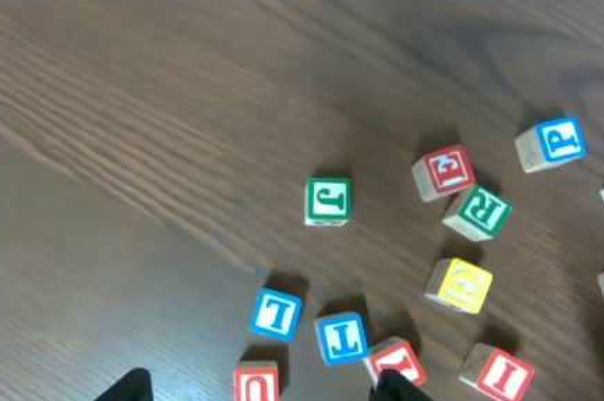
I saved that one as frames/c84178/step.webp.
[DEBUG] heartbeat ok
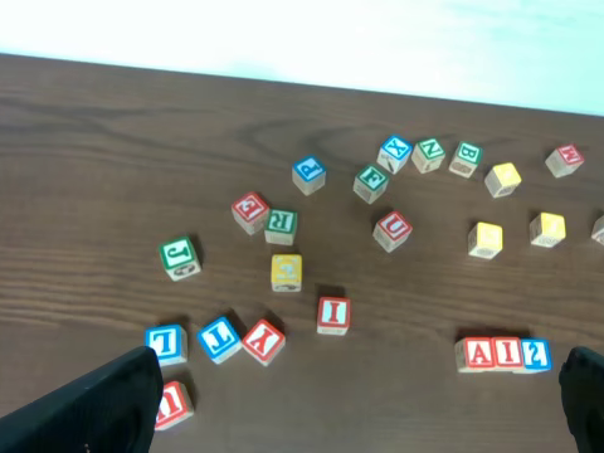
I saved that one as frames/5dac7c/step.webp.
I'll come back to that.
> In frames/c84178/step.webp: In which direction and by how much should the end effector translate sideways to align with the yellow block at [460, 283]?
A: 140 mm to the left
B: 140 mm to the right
B
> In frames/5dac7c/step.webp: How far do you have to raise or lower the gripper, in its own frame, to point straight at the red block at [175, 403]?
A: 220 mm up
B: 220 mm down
B
